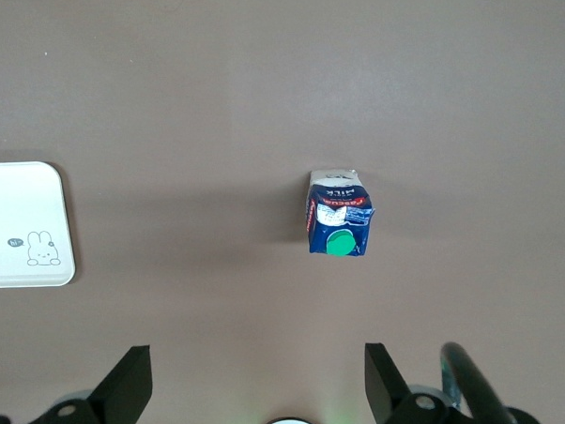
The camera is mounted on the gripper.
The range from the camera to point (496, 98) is 23 inches.
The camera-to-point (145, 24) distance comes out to 22 inches.
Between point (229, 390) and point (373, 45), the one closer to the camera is point (373, 45).
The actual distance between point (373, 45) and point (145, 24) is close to 14 inches.
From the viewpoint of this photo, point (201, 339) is 26 inches away.
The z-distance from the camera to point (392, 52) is 22 inches.
